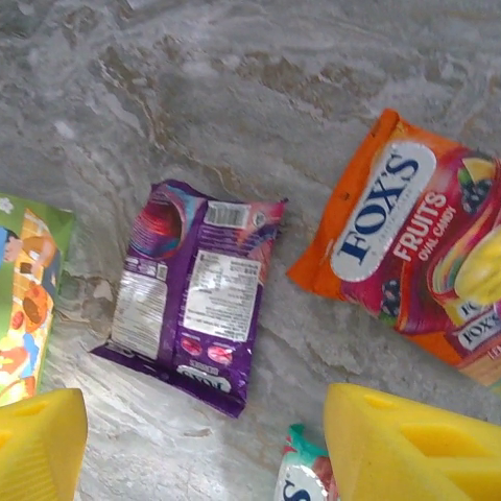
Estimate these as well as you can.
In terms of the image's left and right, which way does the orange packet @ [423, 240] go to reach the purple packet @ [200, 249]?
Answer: Left.
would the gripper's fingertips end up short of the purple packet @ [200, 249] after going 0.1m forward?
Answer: Yes.
